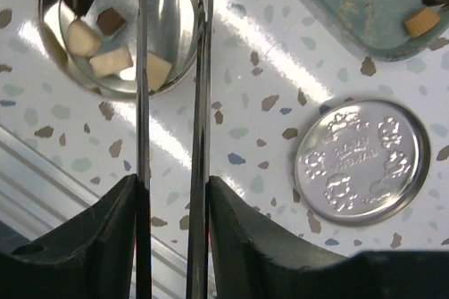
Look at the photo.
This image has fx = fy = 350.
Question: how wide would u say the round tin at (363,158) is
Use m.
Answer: 0.137 m

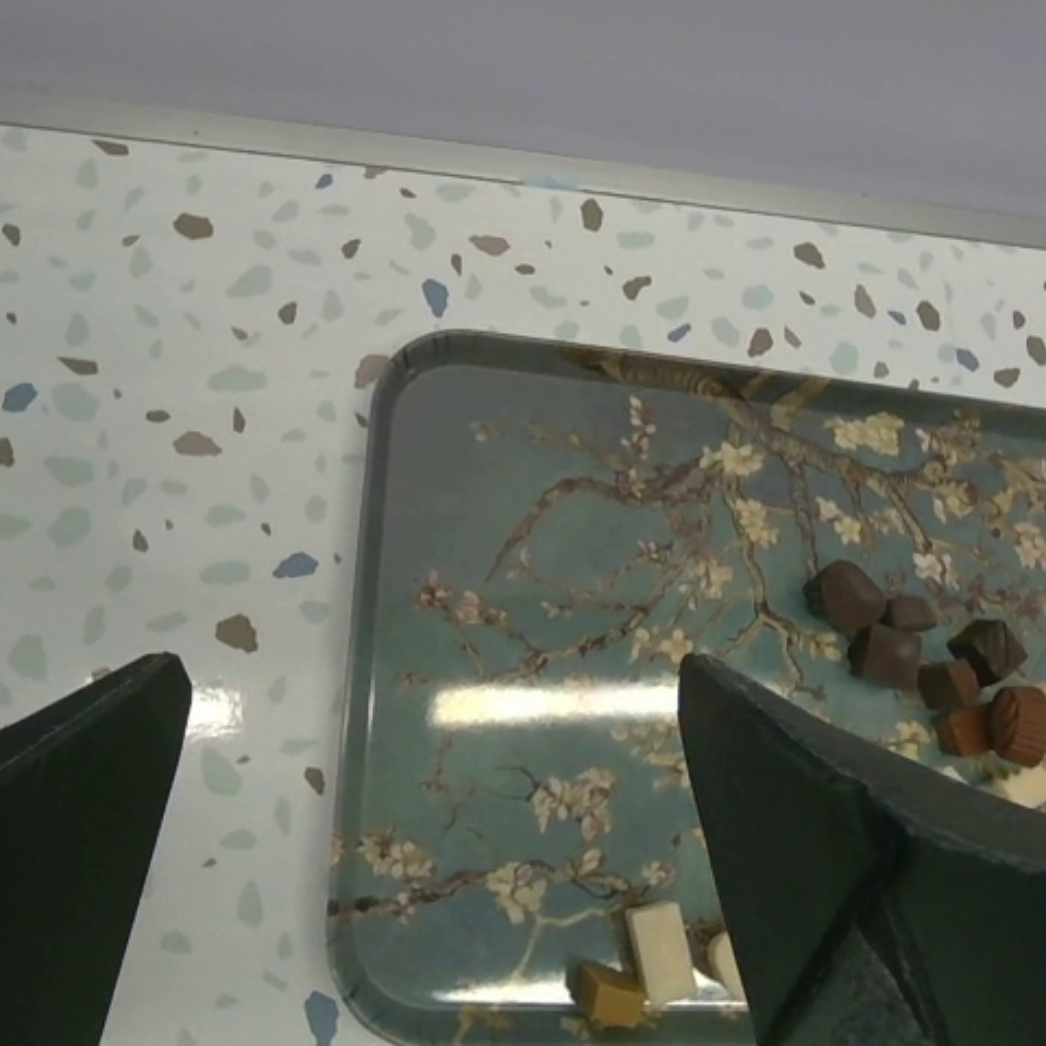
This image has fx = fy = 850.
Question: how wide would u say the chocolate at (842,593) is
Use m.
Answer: 0.033 m

